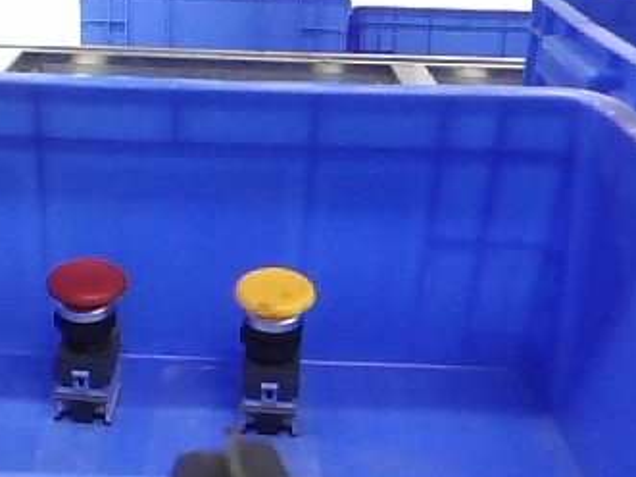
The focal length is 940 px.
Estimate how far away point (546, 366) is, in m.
0.469
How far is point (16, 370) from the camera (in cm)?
48.9
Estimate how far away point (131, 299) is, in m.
0.487
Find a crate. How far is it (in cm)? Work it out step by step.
Position in the image: (131, 6)
Edge pixels: (82, 5), (349, 14)
Size in pixels = sqrt((349 - 82)^2 + (14 - 5)^2) = 267 px
True size ≈ 34.5 cm
Distance = focal length * true size / size in pixels = 940 * 34.5 / 267 = 121.5 cm
